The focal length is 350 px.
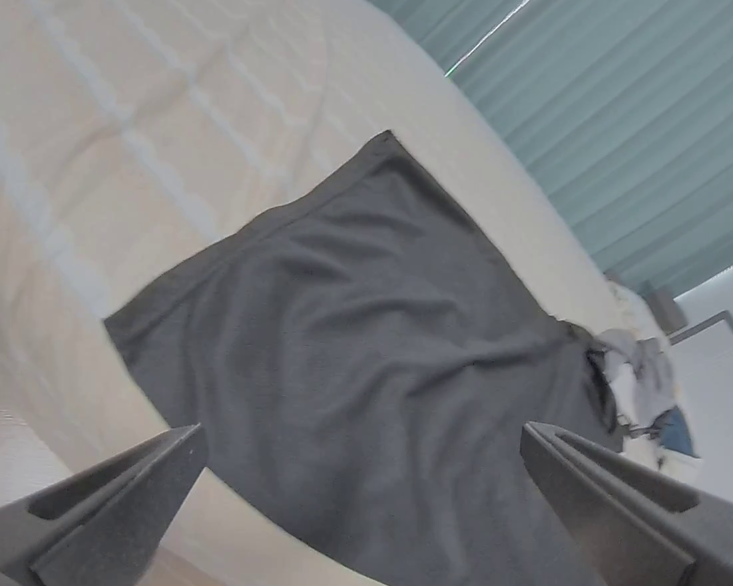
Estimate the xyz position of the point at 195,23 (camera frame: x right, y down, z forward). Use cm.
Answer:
(-17.0, -26.4, 25.8)

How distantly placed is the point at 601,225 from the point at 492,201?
140.0 centimetres

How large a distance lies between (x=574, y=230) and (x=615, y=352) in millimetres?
1239

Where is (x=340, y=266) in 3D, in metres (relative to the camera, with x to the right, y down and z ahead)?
(-0.018, -0.019, 0.240)

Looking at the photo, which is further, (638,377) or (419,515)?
(638,377)

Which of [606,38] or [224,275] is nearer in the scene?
[224,275]

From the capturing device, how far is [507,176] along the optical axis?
2.807 ft

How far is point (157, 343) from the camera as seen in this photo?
0.470 feet

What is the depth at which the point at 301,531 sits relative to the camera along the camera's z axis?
0.158 metres

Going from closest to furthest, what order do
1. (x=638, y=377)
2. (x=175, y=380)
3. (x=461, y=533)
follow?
(x=175, y=380)
(x=461, y=533)
(x=638, y=377)

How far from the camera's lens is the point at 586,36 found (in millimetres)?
1140

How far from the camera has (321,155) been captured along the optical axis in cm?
29.6

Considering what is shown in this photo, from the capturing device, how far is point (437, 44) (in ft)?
4.655

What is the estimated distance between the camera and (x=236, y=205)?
20.7 cm

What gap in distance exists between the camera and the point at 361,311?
23.8 centimetres

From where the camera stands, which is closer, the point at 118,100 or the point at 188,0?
the point at 118,100

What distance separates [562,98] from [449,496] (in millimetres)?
1762

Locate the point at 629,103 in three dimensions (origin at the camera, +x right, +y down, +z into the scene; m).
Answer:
(1.230, -0.854, 1.213)

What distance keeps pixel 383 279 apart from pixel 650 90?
1800 millimetres

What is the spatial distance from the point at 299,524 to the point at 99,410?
11.1 cm

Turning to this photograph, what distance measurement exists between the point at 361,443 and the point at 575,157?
1787 millimetres

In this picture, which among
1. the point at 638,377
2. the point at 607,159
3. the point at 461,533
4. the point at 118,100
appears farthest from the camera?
the point at 607,159

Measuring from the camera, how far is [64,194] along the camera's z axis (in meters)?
0.133
